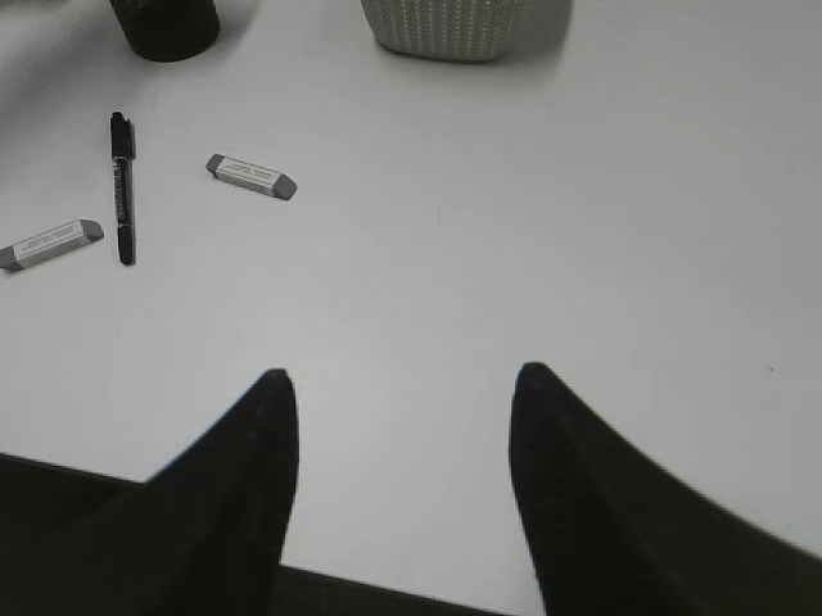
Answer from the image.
Along the gripper's forward direction, how far do the fingertips have left to the grey rectangular eraser near (263, 180)?
Answer: Close to 34.0 cm.
Measure how far the black pen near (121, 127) is from the gripper's fingertips.
Answer: 43.7 cm away.
side-to-side offset of the grey rectangular eraser near (263, 180) from fingertips
Answer: My estimate is 9.5 cm to the left.
